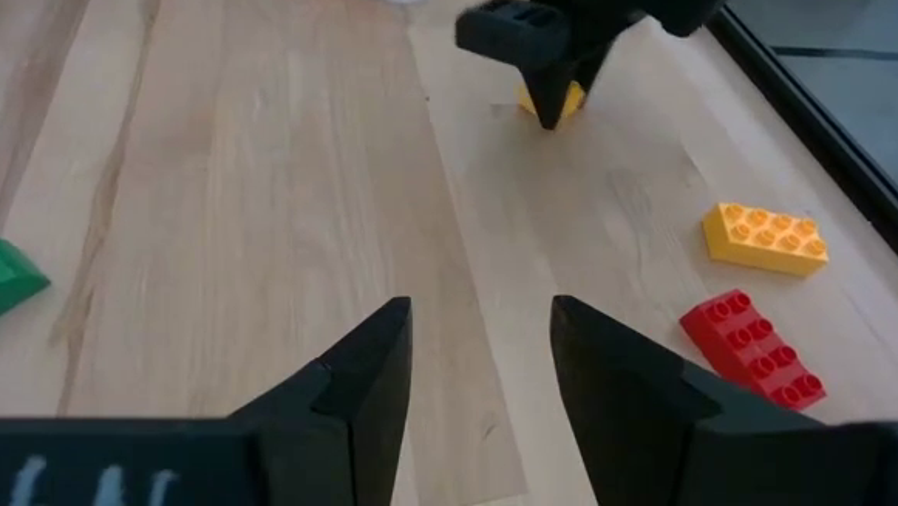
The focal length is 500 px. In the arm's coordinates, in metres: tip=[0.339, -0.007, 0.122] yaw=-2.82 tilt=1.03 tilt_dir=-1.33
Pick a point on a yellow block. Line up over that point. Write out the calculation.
Yellow block: at (764, 240)
Going straight down, the gripper lands at: (420, 458)
Gap right in the image ~ 0.192 m
Gap up in the image ~ 0.116 m
Image right, in the arm's axes = (cos(yaw), sin(yaw)) = (cos(-2.82), sin(-2.82)) = (-0.949, -0.316)
Image up, in the arm's axes = (-sin(yaw), cos(yaw)) = (0.316, -0.949)
Move = gap right * image right + gap up * image up = 0.192 * (-0.949, -0.316) + 0.116 * (0.316, -0.949) = (-0.146, -0.171) m
Target = tip + move = (0.339, -0.007) + (-0.146, -0.171) = (0.193, -0.178) m
Length of the move = sqrt((-0.146)**2 + (-0.171)**2) = 0.225 m
Lined up to begin with (within 0.02 m)? 0.225 >= 0.02, so no
